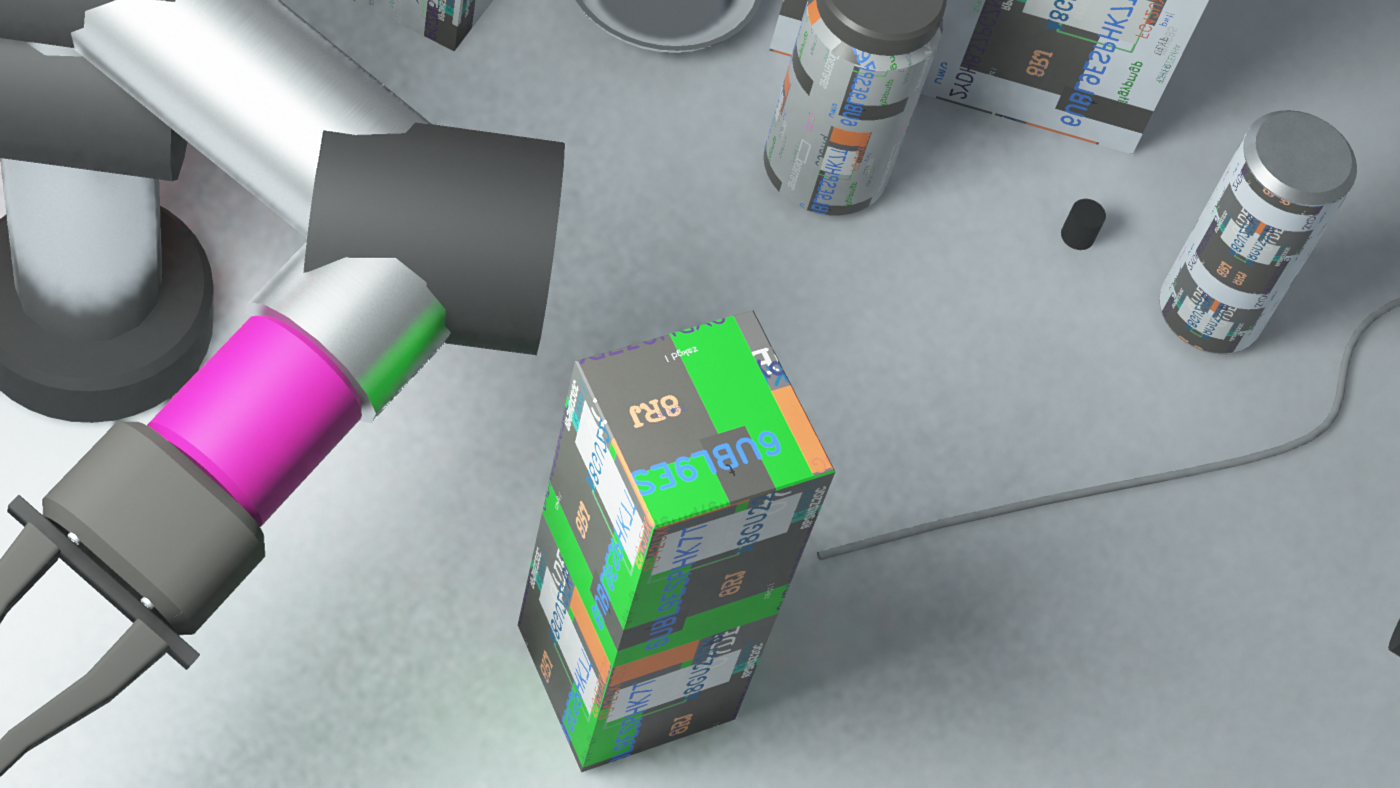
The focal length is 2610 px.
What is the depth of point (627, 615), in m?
0.98
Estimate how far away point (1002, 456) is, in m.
1.23
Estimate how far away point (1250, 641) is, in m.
1.20
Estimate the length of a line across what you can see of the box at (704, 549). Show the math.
Real size ≈ 10.7 cm
Edges: (542, 514), (795, 569)
Apparent size = √((795 - 542)² + (569 - 514)²) = 259 px
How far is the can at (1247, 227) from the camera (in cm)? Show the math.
Real size ≈ 5.2 cm
Edges: (1207, 203), (1304, 261)
Apparent size = √((1304 - 1207)² + (261 - 203)²) = 113 px
Distance = focal length · real size / apparent size = 2610 · 5.2 / 113 = 120.1 cm
